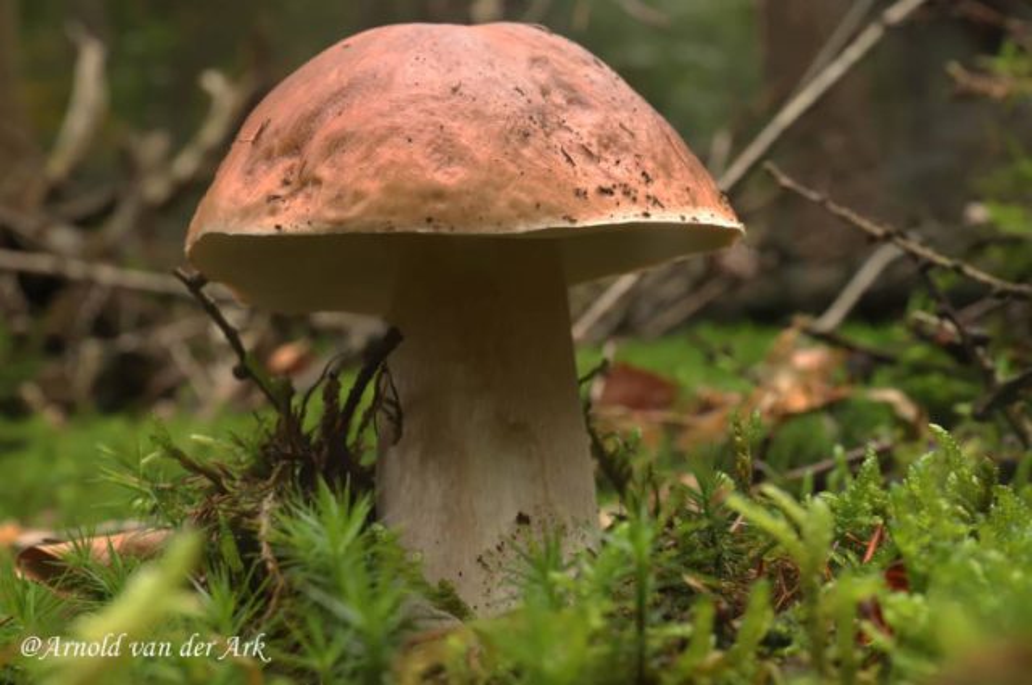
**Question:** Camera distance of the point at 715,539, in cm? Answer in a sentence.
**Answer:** From the viewpoint of this photo, the point at 715,539 is 30.3 cm away.

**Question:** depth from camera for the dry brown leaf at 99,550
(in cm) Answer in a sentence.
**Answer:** Relative to the camera, the dry brown leaf at 99,550 sits at a depth of 34.0 cm.

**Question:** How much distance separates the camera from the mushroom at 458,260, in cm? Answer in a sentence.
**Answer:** From the lens, the mushroom at 458,260 is about 32.8 cm away.

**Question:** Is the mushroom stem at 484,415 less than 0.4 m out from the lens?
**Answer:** yes

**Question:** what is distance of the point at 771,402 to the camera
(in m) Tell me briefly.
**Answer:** The point at 771,402 is at a depth of 0.503 m.

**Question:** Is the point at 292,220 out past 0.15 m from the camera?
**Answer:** yes

